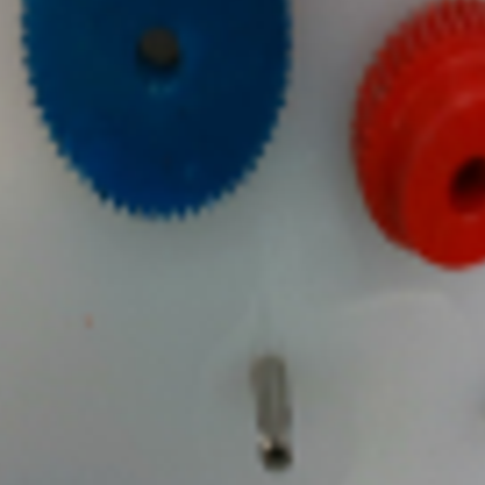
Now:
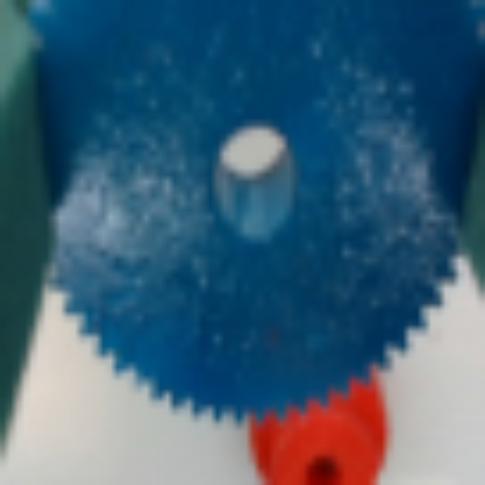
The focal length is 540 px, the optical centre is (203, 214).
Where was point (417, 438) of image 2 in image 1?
out of view
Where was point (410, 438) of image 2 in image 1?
out of view
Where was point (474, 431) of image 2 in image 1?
out of view
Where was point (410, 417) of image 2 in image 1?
out of view
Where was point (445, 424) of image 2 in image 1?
out of view
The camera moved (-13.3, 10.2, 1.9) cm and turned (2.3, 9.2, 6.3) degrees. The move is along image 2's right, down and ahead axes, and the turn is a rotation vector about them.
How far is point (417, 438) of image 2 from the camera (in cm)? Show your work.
In image 1: out of view, so can't triangulate
Depth ≈ 36.4 cm
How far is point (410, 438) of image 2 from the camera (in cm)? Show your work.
In image 1: out of view, so can't triangulate
Depth ≈ 36.4 cm
